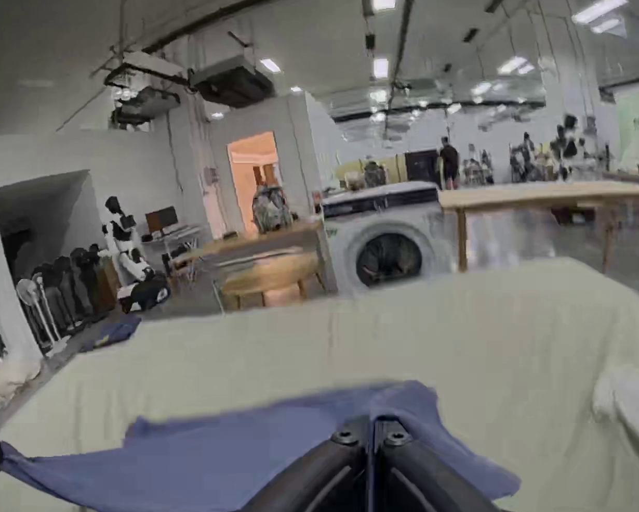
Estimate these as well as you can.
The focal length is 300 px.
Relative to the camera, the point at (380, 195) sits at a depth of 4.5 ft.
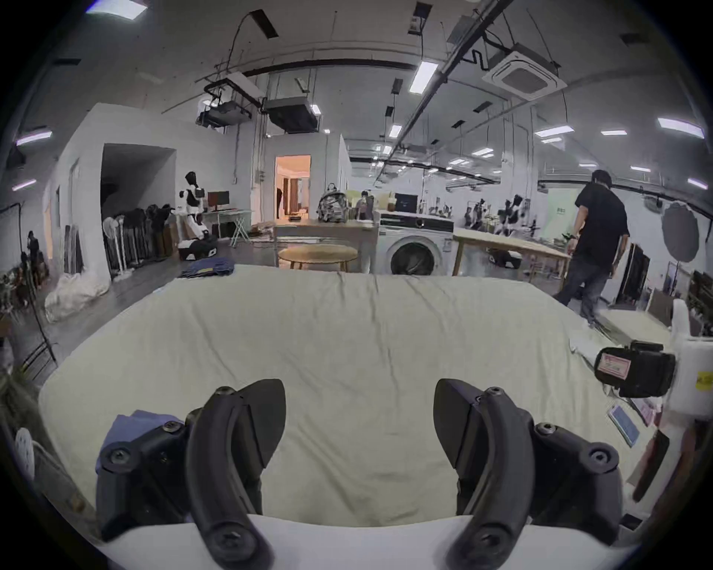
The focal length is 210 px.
Relative to the camera, the point at (375, 275) sits at a depth of 3.2 ft.
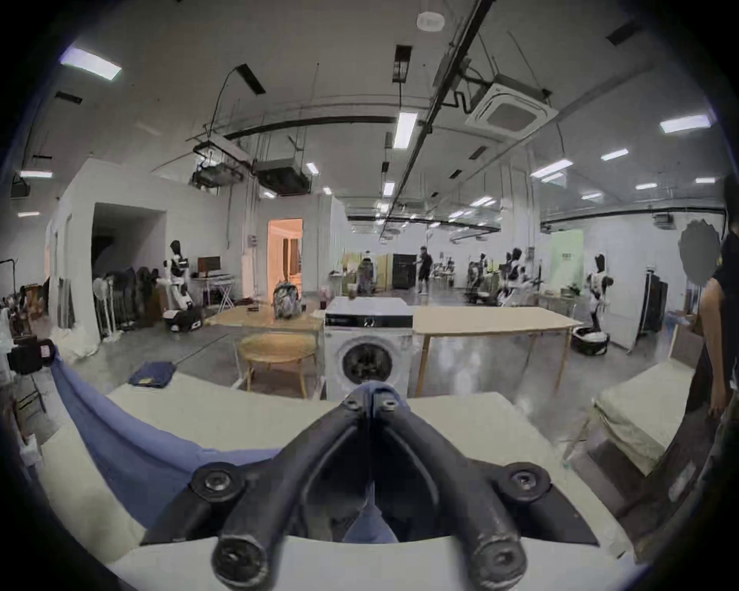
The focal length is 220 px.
Relative to the camera, the point at (248, 258) sits at a depth of 18.2 ft.
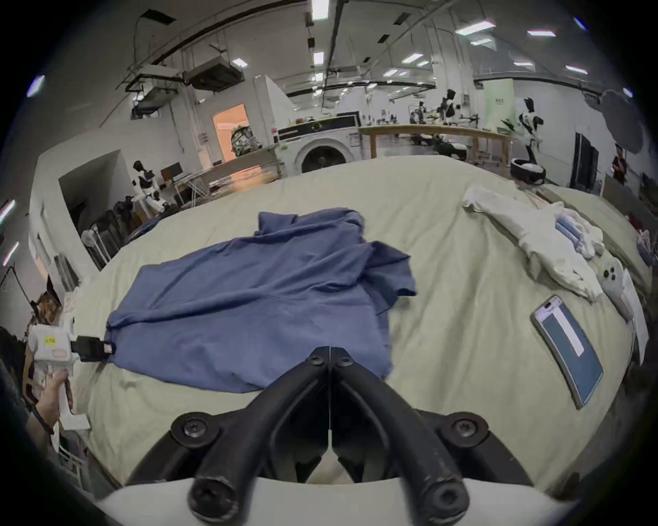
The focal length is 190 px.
Relative to the camera, the point at (487, 174) sits at a depth of 1.8 ft.
